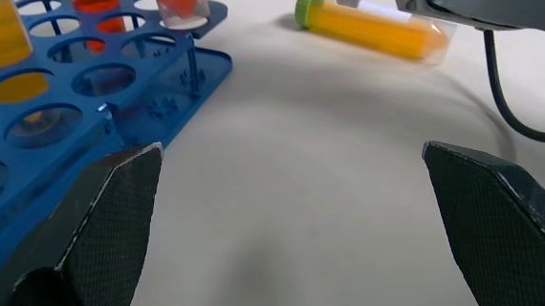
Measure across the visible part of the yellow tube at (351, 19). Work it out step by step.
Actual size ≈ 11.5 cm
Edges: (296, 2), (446, 49)
Size in pixels = √((446 - 296)² + (49 - 2)²) = 157 px
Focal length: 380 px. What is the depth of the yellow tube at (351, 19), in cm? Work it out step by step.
Distance from the camera = focal length · actual size / size in pixels = 380 · 11.5 / 157 = 27.8 cm
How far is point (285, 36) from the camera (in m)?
0.291
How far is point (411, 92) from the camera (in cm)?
23.4
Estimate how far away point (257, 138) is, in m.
0.200
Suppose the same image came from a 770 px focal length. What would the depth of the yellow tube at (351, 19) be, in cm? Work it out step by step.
Distance from the camera = focal length · actual size / size in pixels = 770 · 11.5 / 157 = 56.4 cm
